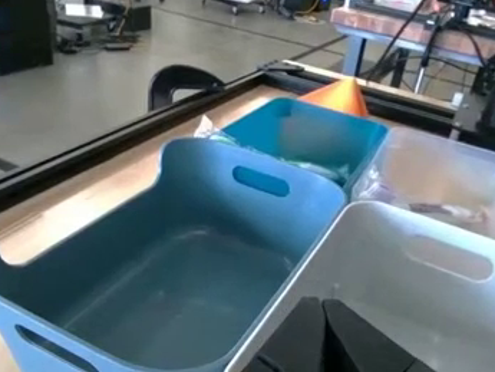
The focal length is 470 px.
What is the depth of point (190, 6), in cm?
546.5
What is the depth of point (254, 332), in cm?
19.9
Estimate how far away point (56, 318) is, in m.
0.279
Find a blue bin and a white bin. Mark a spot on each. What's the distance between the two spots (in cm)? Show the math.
Blue bin: at (125, 313), depth ~ 30.2 cm
White bin: at (435, 170), depth ~ 49.0 cm
Difference in the image plane ~ 29.3 cm
Depth difference = 49.0 - 30.2 = 18.8 cm
Total distance = sqrt(difference in the image plane**2 + depth difference**2) = sqrt(29.3**2 + 18.8**2) = 34.8 cm
